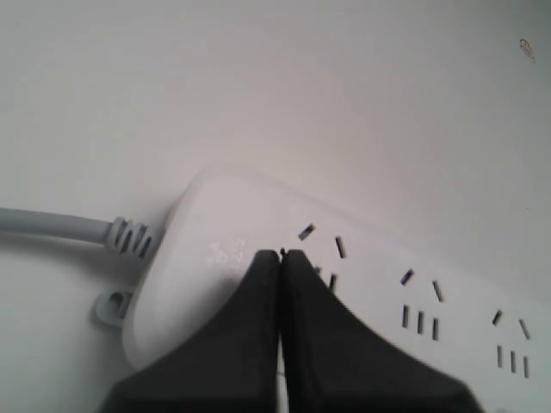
<question>Tell me the distance from the camera to point (374,89). No need to be exact. Write numbers in words.</question>
<answer>twenty-five centimetres</answer>
<question>Can you tell how far point (496,324) is from the camera? No need to be exact. Write numbers in words.</question>
<answer>seventeen centimetres</answer>
<question>Which one is closer to the lens, point (119,32) or point (402,126), in this image?</question>
<answer>point (119,32)</answer>
<question>Which has more distance from the camera: point (537,58) or point (442,82)?</question>
<answer>point (537,58)</answer>
<question>What is the Euclidean distance between point (402,126) and point (442,82)? No need to be exact. Write numbers in words.</question>
<answer>six centimetres</answer>
<question>Estimate how far from the lens point (352,212) is. No need to be exact. Write numbers in words.</question>
<answer>twenty centimetres</answer>
